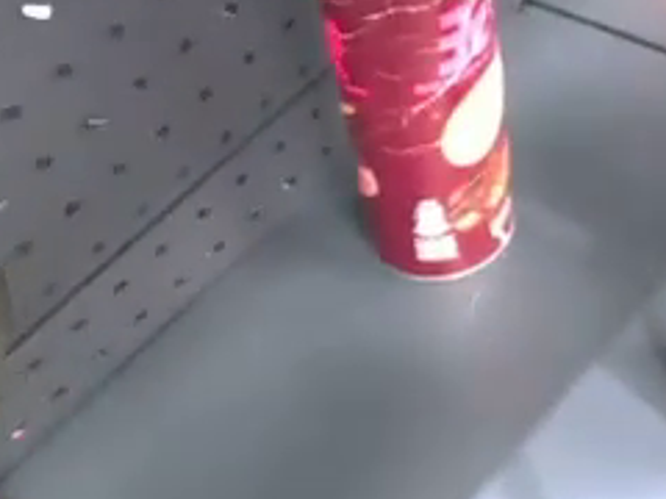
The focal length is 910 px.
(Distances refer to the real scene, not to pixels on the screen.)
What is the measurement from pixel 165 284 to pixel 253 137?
0.246 ft

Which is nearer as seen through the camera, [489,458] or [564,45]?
[489,458]

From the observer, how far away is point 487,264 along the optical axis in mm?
407

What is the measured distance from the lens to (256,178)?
0.42m

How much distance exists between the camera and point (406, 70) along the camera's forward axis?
315 millimetres

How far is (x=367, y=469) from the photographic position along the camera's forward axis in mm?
353

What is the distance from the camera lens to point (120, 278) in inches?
15.07

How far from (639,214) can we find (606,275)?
0.04 m

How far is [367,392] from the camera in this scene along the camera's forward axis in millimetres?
376

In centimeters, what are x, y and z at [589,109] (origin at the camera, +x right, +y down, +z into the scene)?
(12.5, -6.8, 46.9)

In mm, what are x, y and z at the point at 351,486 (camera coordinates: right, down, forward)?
(7, 92, 350)

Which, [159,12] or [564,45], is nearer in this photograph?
[159,12]

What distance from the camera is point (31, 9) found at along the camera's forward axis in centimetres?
30.6

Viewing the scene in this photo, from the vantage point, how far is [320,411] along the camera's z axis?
1.225 feet

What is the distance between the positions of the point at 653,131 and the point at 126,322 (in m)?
0.26

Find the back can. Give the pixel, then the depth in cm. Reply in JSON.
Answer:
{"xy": [417, 79], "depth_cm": 31.7}

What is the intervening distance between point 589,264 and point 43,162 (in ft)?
0.75
